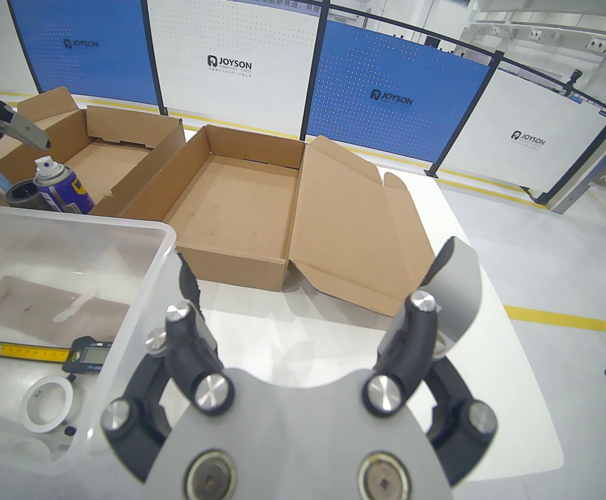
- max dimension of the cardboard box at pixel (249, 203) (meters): 0.48
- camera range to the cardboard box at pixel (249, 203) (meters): 0.42
